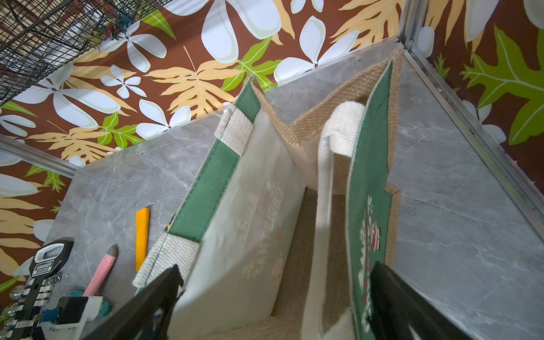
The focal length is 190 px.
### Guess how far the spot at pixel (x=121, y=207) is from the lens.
0.542 m

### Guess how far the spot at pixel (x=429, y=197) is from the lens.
0.294 m

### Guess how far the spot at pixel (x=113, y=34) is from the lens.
0.295 m

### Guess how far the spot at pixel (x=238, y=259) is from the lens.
0.204 m

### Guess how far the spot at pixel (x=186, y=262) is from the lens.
0.157 m

